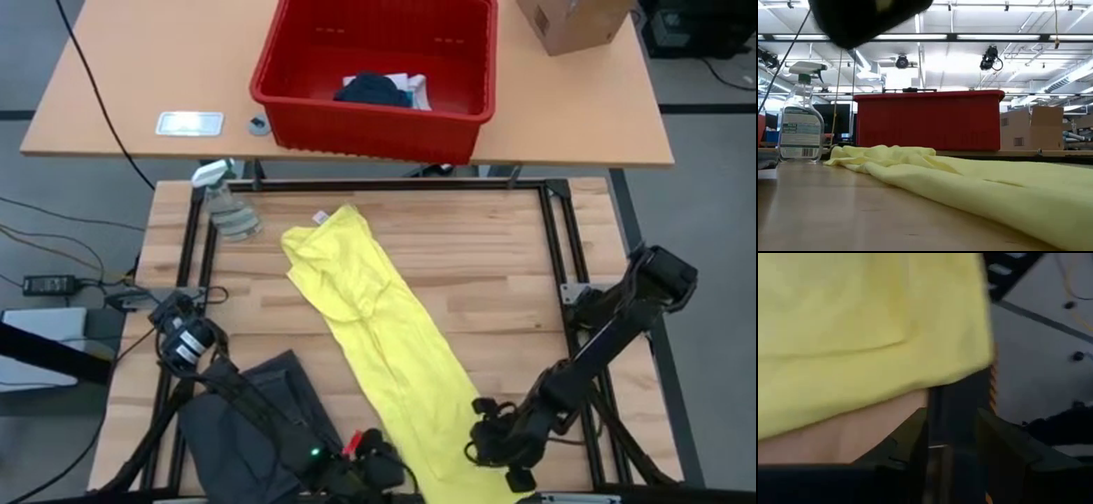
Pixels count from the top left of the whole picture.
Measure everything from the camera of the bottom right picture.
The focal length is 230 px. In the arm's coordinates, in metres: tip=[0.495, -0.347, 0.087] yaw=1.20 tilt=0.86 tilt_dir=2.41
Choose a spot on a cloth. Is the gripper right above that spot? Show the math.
Cloth: pixel (842, 336)
Spot straight below the gripper: (912, 444)
Offset right in the picture ≈ -0.063 m
Offset up in the picture ≈ 0.081 m
Picture right, in the arm's axes = (cos(yaw), sin(yaw)) = (cos(1.20), sin(1.20)) = (0.362, 0.932)
Picture up, in the arm's axes = (-sin(yaw), cos(yaw)) = (-0.932, 0.362)
Move = offset right · picture right + offset up · picture up = -0.063 · (0.362, 0.932) + 0.081 · (-0.932, 0.362) = (-0.098, -0.029) m
Goal = tip + move = (0.495, -0.347) + (-0.098, -0.029) = (0.397, -0.376) m
Length of the move = √((-0.098)² + (-0.029)²) = 0.102 m
Lined up (within 0.02 m)? 0.102 ≥ 0.02, so no
